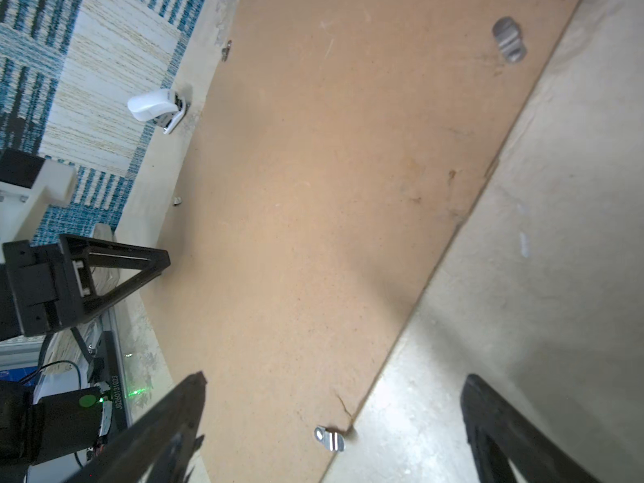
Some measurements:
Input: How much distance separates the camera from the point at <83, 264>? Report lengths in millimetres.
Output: approximately 228 millimetres
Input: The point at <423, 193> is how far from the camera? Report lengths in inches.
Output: approximately 5.3 inches
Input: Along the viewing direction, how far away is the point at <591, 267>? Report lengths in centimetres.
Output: approximately 9.2 centimetres
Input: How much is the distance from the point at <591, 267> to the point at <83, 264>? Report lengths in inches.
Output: approximately 12.4 inches
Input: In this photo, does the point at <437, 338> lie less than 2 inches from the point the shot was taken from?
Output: no
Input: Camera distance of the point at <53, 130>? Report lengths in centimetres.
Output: approximately 42.7 centimetres
